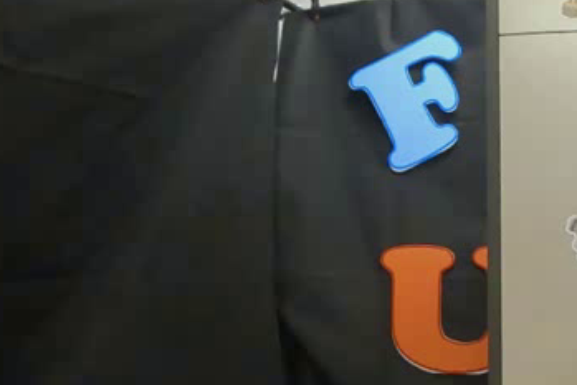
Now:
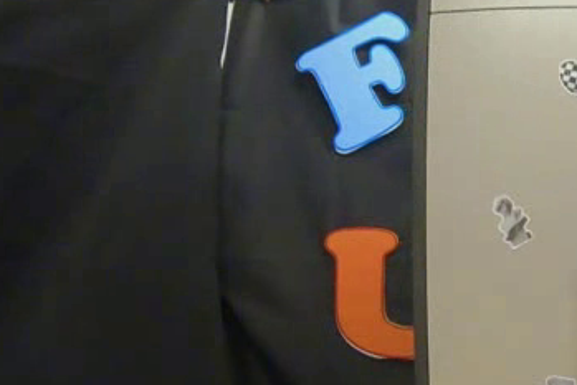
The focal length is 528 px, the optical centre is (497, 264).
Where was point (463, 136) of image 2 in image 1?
[536, 157]
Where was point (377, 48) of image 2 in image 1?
[430, 67]
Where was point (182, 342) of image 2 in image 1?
[238, 356]
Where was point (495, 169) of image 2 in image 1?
[567, 189]
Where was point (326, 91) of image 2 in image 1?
[379, 109]
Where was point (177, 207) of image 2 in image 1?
[234, 222]
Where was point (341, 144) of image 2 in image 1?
[396, 162]
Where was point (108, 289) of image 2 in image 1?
[165, 303]
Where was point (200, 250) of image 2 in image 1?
[257, 265]
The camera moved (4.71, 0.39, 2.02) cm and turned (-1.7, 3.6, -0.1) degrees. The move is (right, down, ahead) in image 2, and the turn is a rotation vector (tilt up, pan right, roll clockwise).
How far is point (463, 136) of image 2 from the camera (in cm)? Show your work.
In image 1: (536, 157)
Lens distortion: too large to triangulate
Depth ≈ 58.8 cm
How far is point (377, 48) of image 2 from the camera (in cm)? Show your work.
In image 1: (430, 67)
Lens distortion: too large to triangulate
Depth ≈ 108.1 cm
